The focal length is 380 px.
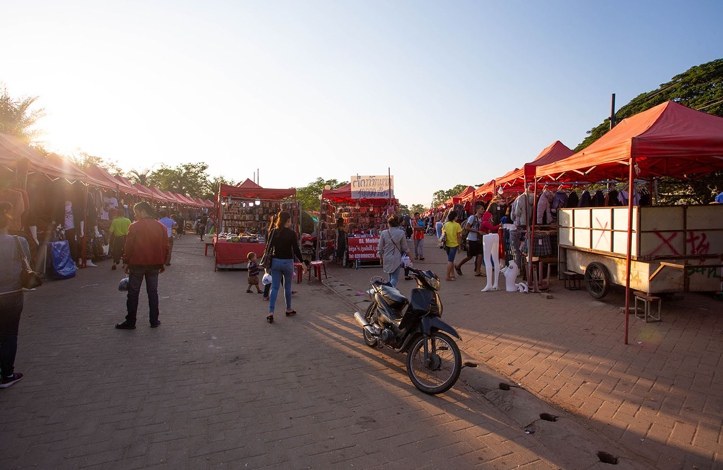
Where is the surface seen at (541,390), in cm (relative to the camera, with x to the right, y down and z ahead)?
(186, 161, 396)

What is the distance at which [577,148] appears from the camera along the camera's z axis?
2655 cm

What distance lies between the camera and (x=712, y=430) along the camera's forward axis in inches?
124

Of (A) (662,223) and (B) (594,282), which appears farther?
(B) (594,282)

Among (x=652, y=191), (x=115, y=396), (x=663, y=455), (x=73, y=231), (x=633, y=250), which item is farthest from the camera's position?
(x=73, y=231)

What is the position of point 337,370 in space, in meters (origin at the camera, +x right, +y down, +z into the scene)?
(-0.28, 1.57, 4.44)

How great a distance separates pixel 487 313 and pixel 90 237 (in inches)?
490

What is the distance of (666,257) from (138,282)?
8027 millimetres

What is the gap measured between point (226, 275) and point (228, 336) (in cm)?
617

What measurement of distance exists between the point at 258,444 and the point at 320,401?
825 mm

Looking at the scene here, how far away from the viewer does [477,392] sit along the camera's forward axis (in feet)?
13.1

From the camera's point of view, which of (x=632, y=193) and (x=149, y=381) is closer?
(x=149, y=381)

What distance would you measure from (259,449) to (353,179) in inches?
451

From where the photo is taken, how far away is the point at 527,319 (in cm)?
637

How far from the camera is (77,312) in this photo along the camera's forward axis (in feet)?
21.6

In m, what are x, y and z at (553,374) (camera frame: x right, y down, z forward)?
(2.14, 1.56, 4.27)

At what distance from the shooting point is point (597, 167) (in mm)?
8141

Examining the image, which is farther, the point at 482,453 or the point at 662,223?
the point at 662,223

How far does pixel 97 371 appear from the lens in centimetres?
422

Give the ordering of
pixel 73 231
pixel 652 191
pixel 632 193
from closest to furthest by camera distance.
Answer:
pixel 632 193
pixel 652 191
pixel 73 231

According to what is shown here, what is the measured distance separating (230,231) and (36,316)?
356 inches

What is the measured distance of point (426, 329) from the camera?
3.98 meters

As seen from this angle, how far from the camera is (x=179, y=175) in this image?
181 feet
